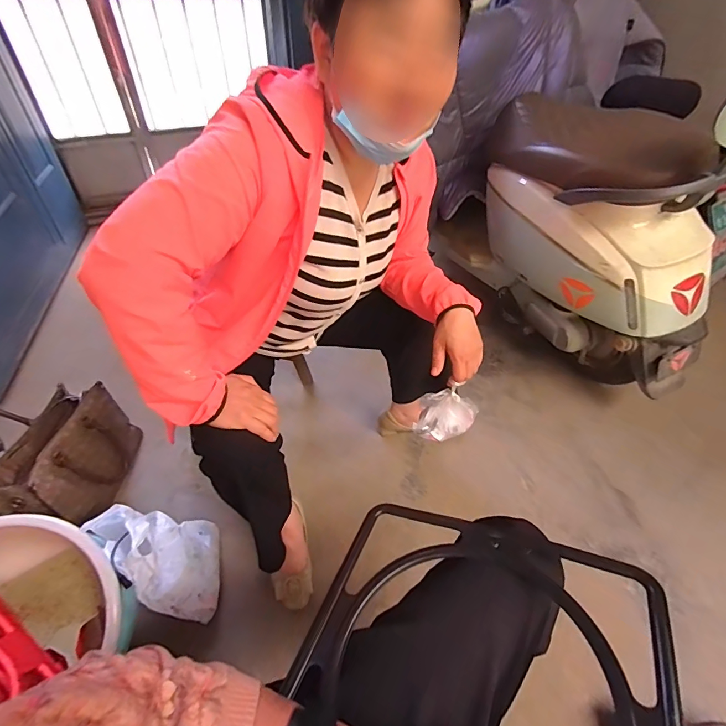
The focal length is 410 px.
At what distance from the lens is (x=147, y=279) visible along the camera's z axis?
1.528 feet

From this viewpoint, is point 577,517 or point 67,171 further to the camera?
point 67,171

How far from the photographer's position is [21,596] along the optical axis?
76.4 centimetres

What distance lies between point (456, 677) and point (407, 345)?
67.8 centimetres

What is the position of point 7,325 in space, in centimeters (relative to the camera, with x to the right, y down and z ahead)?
(-127.0, -13.5, 145.1)

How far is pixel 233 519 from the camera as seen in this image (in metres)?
1.030

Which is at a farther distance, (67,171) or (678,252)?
(67,171)

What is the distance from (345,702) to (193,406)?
380mm

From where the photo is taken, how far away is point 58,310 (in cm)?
171.7

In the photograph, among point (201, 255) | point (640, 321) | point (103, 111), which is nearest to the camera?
point (201, 255)

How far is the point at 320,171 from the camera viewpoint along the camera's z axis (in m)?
0.560

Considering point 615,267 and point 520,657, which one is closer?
point 520,657

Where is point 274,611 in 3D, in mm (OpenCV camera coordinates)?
(-183, 517, 844)

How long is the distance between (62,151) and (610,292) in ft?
8.686

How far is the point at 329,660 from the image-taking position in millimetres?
416

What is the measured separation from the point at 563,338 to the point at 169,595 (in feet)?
3.843

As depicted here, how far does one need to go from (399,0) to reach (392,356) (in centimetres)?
67.5

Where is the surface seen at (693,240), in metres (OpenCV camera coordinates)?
(0.731, -0.271, 0.898)

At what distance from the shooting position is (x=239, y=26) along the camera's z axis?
196.3 cm

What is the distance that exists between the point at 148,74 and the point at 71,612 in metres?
2.267

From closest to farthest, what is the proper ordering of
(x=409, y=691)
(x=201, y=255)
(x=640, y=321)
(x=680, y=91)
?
(x=409, y=691) → (x=201, y=255) → (x=640, y=321) → (x=680, y=91)

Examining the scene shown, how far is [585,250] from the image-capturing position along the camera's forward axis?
0.979 metres

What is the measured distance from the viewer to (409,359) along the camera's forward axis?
100.1cm
